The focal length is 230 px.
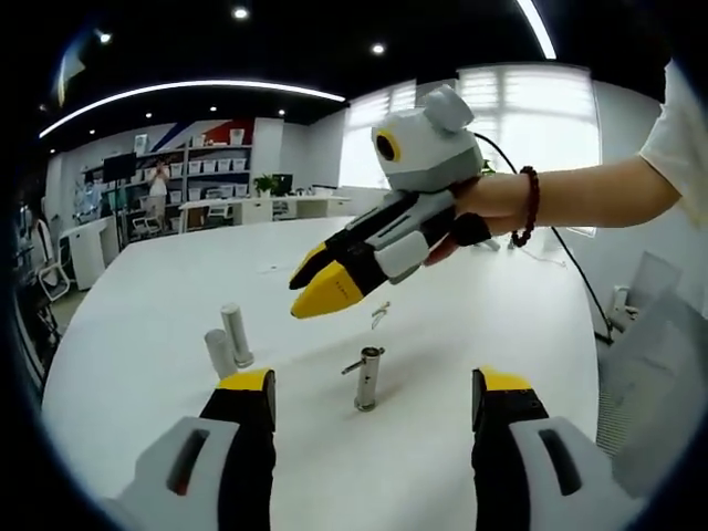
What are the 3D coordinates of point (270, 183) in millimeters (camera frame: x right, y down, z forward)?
(-1457, -1278, 3059)

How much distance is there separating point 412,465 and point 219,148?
5.528 m

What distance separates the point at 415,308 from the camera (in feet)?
1.169

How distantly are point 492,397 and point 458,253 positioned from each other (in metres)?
0.689

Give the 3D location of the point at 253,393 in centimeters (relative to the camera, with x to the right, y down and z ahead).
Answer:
(-4.8, 5.1, 7.9)

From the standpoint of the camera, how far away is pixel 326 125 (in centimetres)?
443.1

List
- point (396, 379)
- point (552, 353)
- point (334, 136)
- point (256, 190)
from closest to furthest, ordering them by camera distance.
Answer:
point (396, 379) < point (552, 353) < point (256, 190) < point (334, 136)

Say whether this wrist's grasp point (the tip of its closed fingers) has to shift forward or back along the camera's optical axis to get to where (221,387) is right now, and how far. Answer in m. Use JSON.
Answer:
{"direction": "back", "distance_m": 0.040}

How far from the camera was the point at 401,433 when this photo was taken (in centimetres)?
15.1

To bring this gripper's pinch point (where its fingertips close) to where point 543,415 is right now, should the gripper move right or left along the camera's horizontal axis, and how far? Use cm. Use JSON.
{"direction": "right", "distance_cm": 6.0}

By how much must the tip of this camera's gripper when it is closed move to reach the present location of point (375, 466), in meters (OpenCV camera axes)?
(0.001, 0.081, 0.006)

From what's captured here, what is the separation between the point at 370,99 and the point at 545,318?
172.22 inches

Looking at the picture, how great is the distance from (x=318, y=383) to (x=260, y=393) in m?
0.131

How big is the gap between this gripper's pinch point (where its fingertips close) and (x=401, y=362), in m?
0.133

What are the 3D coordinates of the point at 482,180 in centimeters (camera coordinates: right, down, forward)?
(8.6, -6.7, 15.2)

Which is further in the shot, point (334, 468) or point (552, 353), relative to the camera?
point (552, 353)

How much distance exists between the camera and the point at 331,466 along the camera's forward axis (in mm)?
119

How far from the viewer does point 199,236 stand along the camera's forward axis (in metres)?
0.697

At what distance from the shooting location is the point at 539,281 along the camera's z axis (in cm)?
53.5

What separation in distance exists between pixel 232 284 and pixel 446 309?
371 mm

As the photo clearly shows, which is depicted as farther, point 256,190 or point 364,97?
point 364,97

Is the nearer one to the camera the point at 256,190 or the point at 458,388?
the point at 458,388

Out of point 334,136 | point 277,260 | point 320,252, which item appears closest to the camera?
point 320,252

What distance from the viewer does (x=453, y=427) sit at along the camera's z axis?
15.5cm

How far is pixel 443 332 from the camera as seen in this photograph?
297mm

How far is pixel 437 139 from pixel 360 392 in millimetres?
194

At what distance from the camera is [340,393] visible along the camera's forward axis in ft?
0.622
